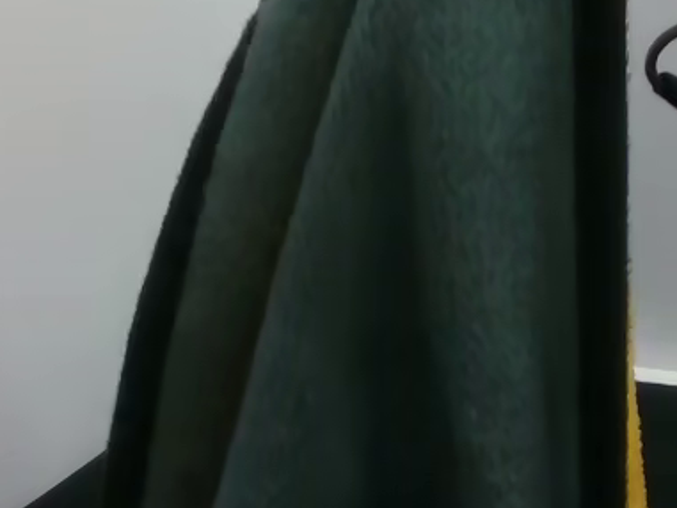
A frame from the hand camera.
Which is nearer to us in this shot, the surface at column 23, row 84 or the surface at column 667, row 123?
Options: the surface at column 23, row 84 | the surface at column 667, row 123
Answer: the surface at column 23, row 84
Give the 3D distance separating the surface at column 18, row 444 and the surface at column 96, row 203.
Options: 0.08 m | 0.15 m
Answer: 0.15 m
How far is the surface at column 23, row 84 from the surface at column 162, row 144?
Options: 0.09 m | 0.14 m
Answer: 0.14 m
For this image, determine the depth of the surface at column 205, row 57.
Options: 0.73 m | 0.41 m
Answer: 0.73 m
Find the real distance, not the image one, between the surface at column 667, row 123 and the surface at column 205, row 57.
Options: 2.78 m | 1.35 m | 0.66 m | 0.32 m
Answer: 0.32 m
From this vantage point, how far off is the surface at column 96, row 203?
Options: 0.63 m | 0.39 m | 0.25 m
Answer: 0.63 m
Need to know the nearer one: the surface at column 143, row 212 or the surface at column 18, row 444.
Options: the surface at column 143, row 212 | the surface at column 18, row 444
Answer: the surface at column 18, row 444
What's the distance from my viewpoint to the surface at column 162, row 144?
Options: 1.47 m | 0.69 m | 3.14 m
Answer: 0.69 m
